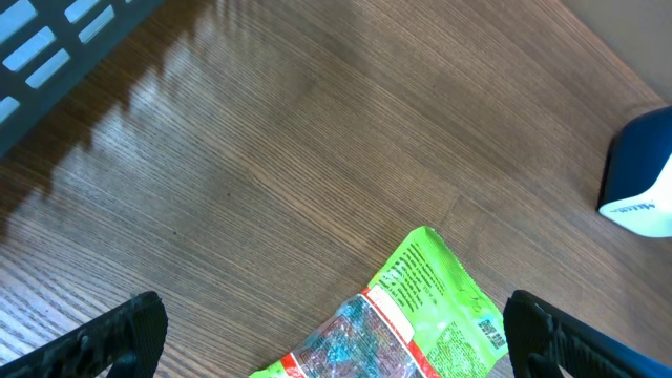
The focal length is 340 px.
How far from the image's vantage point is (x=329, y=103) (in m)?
0.289

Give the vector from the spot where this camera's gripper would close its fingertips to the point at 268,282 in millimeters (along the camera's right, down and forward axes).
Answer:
(-50, 35, 156)

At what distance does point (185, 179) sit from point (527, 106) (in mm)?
339

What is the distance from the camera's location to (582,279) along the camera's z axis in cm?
34.3

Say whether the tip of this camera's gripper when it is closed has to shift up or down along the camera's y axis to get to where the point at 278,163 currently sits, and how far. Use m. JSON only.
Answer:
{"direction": "up", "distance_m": 0.055}

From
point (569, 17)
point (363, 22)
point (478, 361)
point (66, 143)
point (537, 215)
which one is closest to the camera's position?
point (66, 143)

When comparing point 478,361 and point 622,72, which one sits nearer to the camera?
point 478,361

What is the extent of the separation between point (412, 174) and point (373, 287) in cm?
10.6

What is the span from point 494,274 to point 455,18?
0.256 metres

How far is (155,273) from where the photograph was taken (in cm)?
23.1

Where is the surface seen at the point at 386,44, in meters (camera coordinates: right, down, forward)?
(0.046, -0.135, 0.316)

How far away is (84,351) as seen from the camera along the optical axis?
0.066 m

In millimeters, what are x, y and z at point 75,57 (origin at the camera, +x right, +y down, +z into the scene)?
(-154, -78, 198)

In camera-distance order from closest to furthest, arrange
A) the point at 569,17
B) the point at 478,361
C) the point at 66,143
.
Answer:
the point at 66,143 < the point at 478,361 < the point at 569,17

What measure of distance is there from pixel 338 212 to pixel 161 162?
137mm

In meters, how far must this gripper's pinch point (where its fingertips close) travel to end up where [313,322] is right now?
0.176

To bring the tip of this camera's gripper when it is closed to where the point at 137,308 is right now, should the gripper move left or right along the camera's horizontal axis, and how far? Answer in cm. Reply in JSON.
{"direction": "left", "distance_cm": 4.8}

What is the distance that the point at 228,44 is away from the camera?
0.271 meters

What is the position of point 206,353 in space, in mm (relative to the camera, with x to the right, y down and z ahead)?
(-90, 112, 232)

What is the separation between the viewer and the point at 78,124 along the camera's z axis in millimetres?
230

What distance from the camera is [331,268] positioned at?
0.267m

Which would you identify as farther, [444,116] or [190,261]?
[444,116]

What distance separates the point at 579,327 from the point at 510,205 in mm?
284

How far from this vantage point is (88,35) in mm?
193

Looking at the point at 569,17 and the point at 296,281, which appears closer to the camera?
the point at 296,281

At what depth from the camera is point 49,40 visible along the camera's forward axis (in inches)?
6.65

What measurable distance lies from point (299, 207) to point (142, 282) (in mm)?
120
